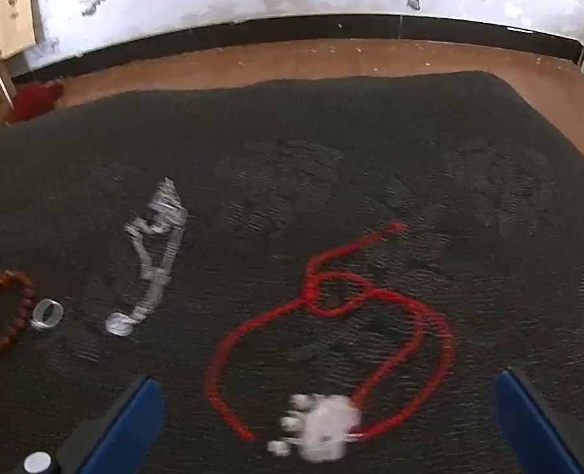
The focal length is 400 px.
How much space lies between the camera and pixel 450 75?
356 mm

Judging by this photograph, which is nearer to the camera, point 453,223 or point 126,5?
point 453,223

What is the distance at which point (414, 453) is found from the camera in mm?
154

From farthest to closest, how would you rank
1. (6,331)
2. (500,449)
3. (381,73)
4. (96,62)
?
(96,62), (381,73), (6,331), (500,449)

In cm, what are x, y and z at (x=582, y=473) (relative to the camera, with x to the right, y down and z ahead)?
(5.6, 4.6, 5.3)

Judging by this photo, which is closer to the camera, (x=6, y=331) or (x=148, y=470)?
(x=148, y=470)

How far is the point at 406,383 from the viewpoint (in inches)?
6.93

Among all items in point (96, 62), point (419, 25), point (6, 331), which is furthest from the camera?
point (96, 62)

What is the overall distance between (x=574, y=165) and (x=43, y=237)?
419mm

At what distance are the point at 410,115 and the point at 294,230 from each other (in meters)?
0.152

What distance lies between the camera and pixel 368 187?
0.259m

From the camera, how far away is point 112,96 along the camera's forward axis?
1.255ft

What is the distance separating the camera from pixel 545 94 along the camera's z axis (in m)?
1.124

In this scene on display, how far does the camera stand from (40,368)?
0.195 meters

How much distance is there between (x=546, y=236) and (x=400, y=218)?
0.099 meters

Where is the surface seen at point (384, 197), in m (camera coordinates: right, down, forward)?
(0.059, -0.026, 0.252)

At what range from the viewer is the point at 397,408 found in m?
0.169

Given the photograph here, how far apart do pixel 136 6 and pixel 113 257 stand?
56.88 inches

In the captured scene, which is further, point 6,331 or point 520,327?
point 6,331

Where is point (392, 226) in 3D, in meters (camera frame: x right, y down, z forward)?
(0.061, -0.007, 0.237)

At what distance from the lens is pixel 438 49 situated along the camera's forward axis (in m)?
1.303

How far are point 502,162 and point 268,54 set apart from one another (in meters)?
1.251

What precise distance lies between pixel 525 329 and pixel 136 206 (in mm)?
259
